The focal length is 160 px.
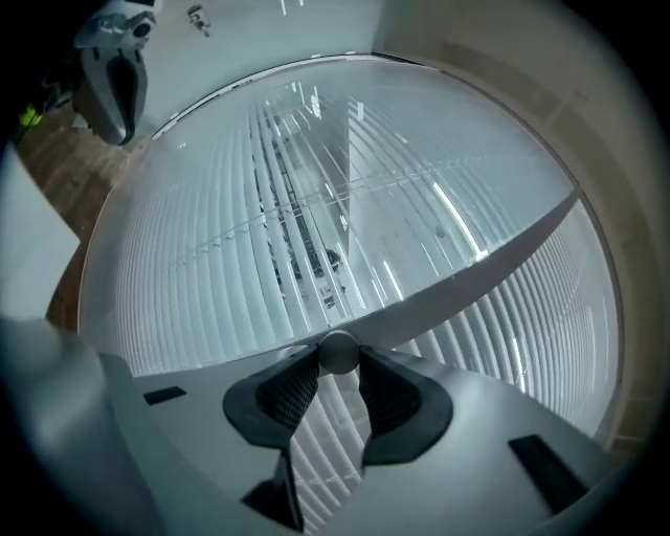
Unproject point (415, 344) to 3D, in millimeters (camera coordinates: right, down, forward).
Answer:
(68, 67, 120)

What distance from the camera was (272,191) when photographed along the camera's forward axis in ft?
0.657

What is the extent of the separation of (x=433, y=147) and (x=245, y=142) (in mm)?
363

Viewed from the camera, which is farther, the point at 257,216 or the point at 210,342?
the point at 257,216

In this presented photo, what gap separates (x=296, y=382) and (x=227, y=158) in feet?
1.209

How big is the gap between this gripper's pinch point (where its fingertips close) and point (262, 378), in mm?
54

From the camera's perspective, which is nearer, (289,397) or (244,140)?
(289,397)

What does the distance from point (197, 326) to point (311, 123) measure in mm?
400

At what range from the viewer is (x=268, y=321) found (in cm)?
14.8

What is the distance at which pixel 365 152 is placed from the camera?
0.721 ft

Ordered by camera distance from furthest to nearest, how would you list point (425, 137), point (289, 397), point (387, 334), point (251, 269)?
1. point (425, 137)
2. point (251, 269)
3. point (387, 334)
4. point (289, 397)

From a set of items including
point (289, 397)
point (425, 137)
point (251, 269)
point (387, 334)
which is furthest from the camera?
point (425, 137)

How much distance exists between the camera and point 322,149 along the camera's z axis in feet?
0.744

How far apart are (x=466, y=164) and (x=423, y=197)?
136 millimetres

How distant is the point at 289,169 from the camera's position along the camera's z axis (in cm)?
21.6

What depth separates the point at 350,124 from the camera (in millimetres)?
246

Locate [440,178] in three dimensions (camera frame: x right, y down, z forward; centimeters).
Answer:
(15.7, -13.3, 19.5)

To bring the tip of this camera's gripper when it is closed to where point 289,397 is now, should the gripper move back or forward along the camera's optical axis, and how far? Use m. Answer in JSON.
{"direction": "back", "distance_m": 0.035}

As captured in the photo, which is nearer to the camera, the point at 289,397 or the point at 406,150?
the point at 289,397

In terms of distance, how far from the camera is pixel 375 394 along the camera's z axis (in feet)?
0.267

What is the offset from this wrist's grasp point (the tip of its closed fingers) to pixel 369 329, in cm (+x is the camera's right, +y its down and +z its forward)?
(3.3, -0.4, 1.1)

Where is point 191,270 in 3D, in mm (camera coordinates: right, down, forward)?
(-197, 6, 171)

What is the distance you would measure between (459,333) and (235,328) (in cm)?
22.4

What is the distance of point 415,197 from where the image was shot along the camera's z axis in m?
0.188

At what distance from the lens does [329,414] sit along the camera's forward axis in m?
0.108

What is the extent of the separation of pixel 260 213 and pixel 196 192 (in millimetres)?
172

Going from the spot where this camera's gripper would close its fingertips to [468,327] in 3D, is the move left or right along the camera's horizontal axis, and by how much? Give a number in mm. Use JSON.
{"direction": "right", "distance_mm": 134}
